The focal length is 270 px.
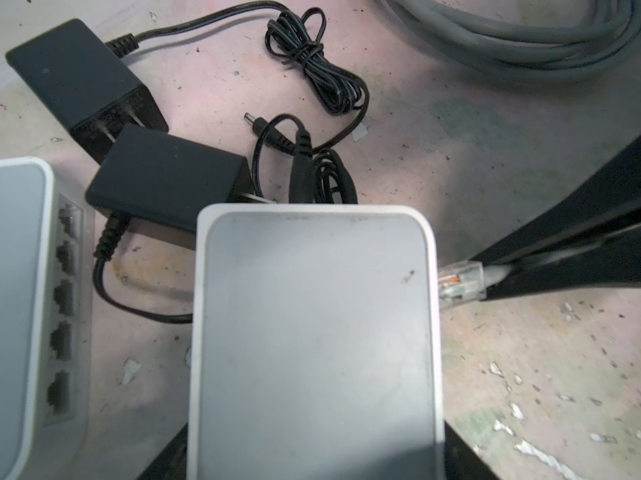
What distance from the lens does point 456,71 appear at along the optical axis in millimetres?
173

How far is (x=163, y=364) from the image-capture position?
10.0cm

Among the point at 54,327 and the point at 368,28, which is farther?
the point at 368,28

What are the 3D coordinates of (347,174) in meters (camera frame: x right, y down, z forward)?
(0.011, -0.025, 0.114)

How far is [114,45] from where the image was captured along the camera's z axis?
14.0cm

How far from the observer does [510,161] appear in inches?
5.99

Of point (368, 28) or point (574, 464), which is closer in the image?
point (574, 464)

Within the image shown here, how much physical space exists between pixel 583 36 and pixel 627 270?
0.174m

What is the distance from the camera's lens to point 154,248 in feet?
0.380

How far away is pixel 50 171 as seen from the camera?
101 mm

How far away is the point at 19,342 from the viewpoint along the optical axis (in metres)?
0.079

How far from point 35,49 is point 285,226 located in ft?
0.448

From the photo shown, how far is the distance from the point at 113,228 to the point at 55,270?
0.87 inches

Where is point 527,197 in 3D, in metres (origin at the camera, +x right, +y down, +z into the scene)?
(0.107, -0.020, 0.145)

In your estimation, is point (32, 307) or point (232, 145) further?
point (232, 145)

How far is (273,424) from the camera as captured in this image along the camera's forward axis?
0.068 meters

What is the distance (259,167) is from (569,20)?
0.233 meters

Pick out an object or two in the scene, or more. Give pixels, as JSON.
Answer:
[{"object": "white switch", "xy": [314, 332]}]
